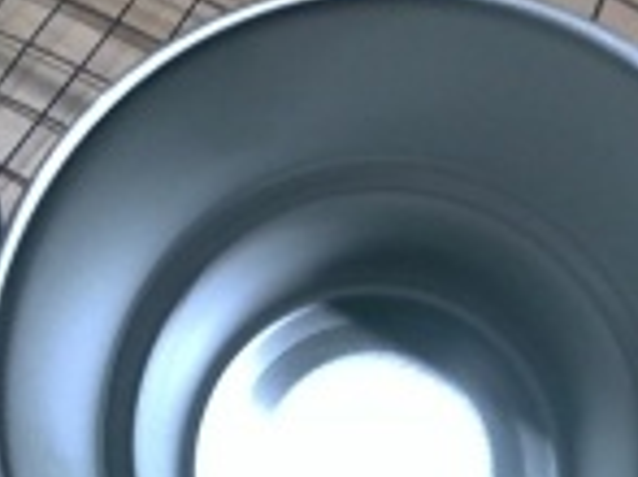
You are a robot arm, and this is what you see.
the depth at the shiny metal cup seen at x=414, y=366 in mm?
Answer:
Roughly 109mm.
The surface at x=392, y=331 or the surface at x=49, y=101: which one is nearer the camera?
Answer:
The surface at x=392, y=331.
How far away from the viewer does the surface at x=32, y=119 sit in mm?
Answer:
Roughly 194mm.
